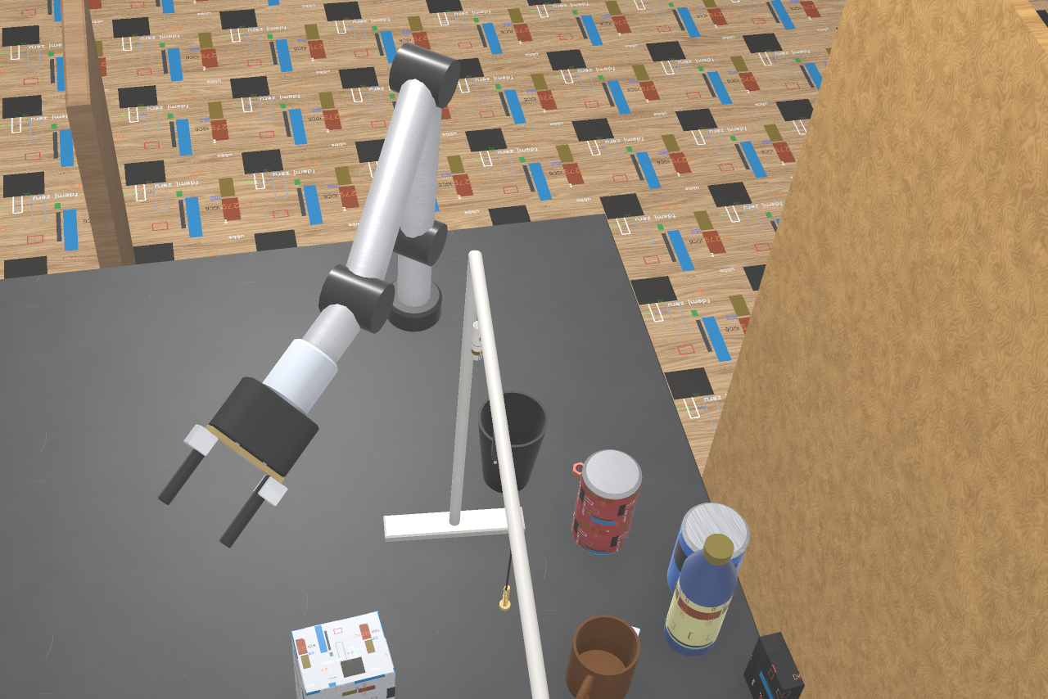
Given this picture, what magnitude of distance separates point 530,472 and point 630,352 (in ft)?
0.821

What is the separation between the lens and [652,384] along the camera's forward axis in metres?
1.829

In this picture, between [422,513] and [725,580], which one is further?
[422,513]

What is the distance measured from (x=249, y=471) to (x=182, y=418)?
113mm

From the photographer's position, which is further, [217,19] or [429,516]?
[217,19]

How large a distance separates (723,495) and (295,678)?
1234mm

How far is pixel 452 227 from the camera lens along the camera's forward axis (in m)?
3.303

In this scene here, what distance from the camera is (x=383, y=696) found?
54.92 inches

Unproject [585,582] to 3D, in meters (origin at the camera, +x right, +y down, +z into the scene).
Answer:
(0.070, 0.262, 1.637)

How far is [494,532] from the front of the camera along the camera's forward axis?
1662 millimetres

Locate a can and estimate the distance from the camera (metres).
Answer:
[606,501], 1.575 metres

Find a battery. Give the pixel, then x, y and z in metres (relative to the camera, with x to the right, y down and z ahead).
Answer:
(476, 343), at (-0.043, -0.005, 1.298)

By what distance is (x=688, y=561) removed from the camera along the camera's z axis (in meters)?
1.506

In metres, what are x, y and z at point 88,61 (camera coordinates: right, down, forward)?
(-0.681, -0.450, 2.275)

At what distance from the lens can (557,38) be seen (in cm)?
376.9

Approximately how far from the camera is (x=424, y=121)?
1.555 m

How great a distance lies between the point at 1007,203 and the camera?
152.4cm

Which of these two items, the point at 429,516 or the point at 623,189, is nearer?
the point at 429,516

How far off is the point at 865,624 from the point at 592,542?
0.567 meters
